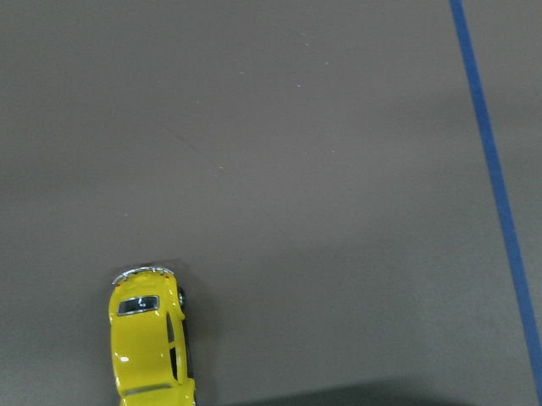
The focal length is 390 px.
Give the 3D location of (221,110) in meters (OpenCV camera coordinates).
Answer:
(-0.039, -0.071, 0.303)

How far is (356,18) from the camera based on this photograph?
1.037ft

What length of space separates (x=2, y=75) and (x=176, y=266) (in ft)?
0.672

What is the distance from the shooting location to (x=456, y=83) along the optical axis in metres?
0.308

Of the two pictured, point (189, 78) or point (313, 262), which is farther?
point (189, 78)

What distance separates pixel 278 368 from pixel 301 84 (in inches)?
8.39

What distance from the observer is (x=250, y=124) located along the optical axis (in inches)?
11.87

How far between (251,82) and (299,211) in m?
0.109

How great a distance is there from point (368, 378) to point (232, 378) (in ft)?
0.314

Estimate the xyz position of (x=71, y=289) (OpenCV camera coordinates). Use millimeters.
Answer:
(-144, 64, 282)

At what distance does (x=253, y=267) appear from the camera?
0.285m

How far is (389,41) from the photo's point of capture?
313mm

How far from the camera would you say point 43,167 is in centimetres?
29.5

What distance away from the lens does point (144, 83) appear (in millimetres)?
306

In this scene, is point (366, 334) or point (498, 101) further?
point (498, 101)

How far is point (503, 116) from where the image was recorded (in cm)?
30.4

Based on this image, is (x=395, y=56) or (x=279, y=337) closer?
(x=279, y=337)

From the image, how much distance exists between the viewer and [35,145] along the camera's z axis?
0.298m

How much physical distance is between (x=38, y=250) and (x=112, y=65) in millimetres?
152

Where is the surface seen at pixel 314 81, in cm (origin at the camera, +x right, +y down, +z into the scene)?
(3.4, -9.4, 30.7)

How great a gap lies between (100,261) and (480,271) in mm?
278
